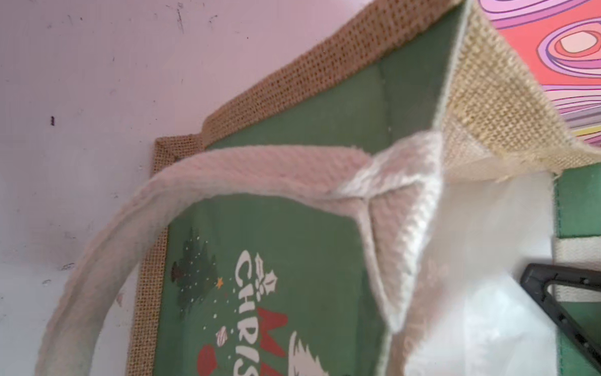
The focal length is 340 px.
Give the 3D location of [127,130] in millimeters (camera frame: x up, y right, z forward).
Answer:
(36, -117, 260)

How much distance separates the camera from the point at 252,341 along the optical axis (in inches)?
4.86

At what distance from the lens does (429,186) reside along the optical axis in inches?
2.43

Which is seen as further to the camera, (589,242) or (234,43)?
(234,43)

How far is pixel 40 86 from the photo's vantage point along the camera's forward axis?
23.4 cm

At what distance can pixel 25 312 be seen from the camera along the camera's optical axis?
21.5cm

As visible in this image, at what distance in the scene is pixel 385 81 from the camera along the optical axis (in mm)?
81

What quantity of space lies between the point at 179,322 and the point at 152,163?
0.122 metres

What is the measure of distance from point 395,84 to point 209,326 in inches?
4.98

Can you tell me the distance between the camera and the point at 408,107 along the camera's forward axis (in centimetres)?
7.3

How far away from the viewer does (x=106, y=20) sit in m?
0.263

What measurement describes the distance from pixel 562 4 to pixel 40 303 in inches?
28.47

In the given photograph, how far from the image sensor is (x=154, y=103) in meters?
0.274

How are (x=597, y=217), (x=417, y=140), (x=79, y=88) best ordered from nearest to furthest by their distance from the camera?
(x=417, y=140) < (x=597, y=217) < (x=79, y=88)

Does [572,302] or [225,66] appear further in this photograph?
[225,66]

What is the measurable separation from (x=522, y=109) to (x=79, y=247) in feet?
0.844

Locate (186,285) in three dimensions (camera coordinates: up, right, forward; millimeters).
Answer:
(-47, -57, 184)

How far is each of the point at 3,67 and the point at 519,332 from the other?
362 millimetres

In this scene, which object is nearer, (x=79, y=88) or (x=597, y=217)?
(x=597, y=217)

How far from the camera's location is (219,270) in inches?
5.95

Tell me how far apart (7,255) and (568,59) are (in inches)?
32.00

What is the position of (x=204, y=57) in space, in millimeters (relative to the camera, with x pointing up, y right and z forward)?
(101, -77, 304)

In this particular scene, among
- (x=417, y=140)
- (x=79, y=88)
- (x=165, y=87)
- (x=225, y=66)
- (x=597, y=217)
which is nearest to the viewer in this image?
(x=417, y=140)
